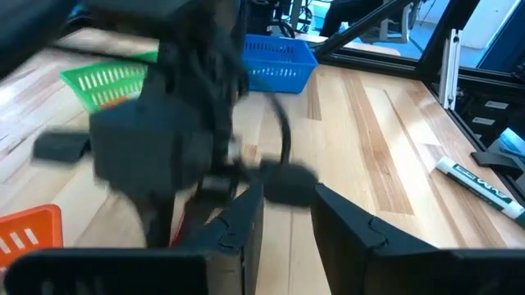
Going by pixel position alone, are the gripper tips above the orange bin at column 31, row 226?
yes

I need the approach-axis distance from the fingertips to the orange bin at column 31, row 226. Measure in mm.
46

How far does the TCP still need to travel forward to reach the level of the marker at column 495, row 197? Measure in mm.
164

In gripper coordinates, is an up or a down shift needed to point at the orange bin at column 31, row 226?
down

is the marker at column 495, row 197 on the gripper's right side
yes

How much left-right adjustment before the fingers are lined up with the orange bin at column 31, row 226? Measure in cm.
left 16.0

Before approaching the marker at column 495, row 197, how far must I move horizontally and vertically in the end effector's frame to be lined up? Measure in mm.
right 249 / down 96

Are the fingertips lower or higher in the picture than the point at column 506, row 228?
higher

